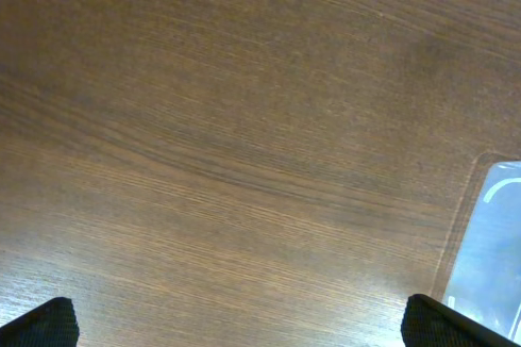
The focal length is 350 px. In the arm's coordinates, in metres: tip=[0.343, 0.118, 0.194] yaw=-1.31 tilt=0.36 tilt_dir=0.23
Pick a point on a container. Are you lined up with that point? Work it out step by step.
Container: at (511, 287)
Spot straight below the gripper: (239, 208)
Offset right in the image ≈ 0.253 m
Offset up in the image ≈ -0.073 m
Image right, in the arm's axes = (cos(yaw), sin(yaw)) = (cos(-1.31), sin(-1.31)) = (0.258, -0.966)
Image up, in the arm's axes = (-sin(yaw), cos(yaw)) = (0.966, 0.258)
Move = offset right × image right + offset up × image up = 0.253 × (0.258, -0.966) + (-0.073) × (0.966, 0.258) = (-0.005, -0.263) m
New position = tip + move = (0.343, 0.118) + (-0.005, -0.263) = (0.338, -0.145) m
Distance to move = √((-0.005)² + (-0.263)²) = 0.263 m
Lined up (within 0.02 m)? 0.263 ≥ 0.02, so no
